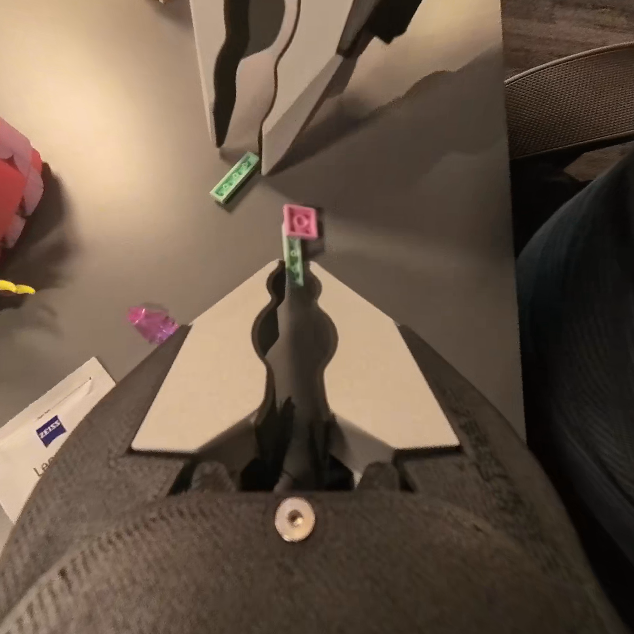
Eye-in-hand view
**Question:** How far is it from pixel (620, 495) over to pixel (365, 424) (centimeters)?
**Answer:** about 20 cm

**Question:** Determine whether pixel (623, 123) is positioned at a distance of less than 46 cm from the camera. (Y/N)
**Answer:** Y

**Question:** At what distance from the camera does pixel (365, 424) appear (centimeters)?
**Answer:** about 7 cm

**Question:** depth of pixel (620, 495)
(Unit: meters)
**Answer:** about 0.19 m

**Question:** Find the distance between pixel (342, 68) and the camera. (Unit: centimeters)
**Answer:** about 13 cm

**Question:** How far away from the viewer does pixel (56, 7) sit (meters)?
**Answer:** about 0.18 m

